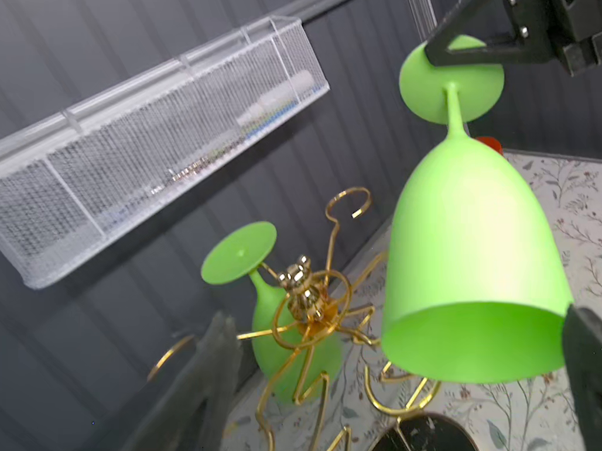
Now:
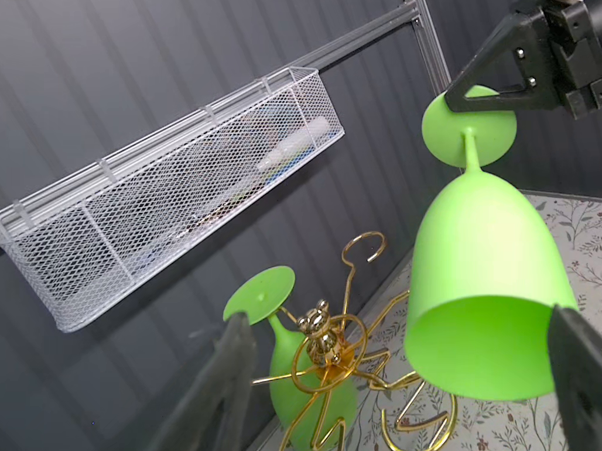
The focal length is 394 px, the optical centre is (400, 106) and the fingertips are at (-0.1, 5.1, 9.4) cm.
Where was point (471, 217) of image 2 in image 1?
[457, 192]
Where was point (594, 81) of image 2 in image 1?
[597, 33]
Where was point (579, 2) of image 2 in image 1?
out of view
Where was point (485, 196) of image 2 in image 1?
[472, 167]
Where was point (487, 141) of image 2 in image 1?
[471, 97]
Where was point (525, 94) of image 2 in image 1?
[515, 45]
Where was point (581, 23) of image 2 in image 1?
out of view
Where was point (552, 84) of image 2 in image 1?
[546, 35]
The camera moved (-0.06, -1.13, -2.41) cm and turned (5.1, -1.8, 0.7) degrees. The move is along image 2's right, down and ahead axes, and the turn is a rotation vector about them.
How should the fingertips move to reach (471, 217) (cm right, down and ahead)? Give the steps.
Match in image 1: (457, 192)
Lens distortion: small, but non-square pixels can throw off triangulation
Depth ~ 19.8 cm
Right of the camera ~ 3.5 cm
Down from the camera ~ 5.2 cm
From the fingertips = (right, down, depth) - fingertips = (3.5, 5.2, 19.8) - (-0.1, 5.1, 9.4) = (3.6, 0.1, 10.4) cm
Between the fingers? no
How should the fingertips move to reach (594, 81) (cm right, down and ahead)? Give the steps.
Match in image 1: (597, 33)
Lens distortion: small, but non-square pixels can throw off triangulation
Depth ~ 24.4 cm
Right of the camera = (x - centre x) * depth / focal length = (594 - 400) * 24.4 / 394 = 12.0 cm
Down from the camera = (y - centre y) * depth / focal length = (81 - 106) * 24.4 / 394 = -1.5 cm
From the fingertips = (right, down, depth) - fingertips = (12.0, -1.5, 24.4) - (-0.1, 5.1, 9.4) = (12.1, -6.6, 15.0) cm
Between the fingers? no
